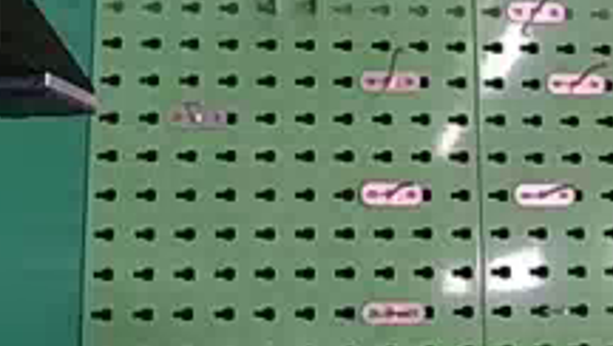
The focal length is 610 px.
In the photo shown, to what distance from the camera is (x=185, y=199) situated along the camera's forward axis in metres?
0.81

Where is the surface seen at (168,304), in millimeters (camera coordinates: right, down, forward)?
(-169, 164, 757)

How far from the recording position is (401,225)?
77.3 cm

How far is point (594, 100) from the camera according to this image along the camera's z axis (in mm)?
803

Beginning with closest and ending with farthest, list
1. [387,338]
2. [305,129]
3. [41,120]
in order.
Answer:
[41,120] < [387,338] < [305,129]

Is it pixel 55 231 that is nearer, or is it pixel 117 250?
pixel 55 231

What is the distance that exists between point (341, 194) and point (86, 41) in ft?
1.23

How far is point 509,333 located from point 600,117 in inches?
12.28

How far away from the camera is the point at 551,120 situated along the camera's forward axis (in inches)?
31.43

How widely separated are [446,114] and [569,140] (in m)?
0.17

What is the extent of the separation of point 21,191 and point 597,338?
68.8 cm

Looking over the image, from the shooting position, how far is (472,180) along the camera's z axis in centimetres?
78.3

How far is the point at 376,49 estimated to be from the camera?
0.82m

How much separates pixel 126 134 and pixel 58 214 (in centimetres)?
14.5

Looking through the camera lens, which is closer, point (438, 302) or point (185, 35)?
point (438, 302)

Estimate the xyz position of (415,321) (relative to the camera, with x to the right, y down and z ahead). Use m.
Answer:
(0.138, 0.187, 0.746)

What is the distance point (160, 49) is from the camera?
2.764 feet

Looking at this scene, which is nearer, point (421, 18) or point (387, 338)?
point (387, 338)

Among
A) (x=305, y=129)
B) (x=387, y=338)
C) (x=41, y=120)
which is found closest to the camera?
(x=41, y=120)

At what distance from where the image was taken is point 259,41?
2.720ft

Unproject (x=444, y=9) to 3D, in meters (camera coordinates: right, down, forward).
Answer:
(0.186, -0.216, 0.833)

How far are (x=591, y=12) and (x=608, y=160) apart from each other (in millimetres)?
203

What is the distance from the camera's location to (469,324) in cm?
74.4
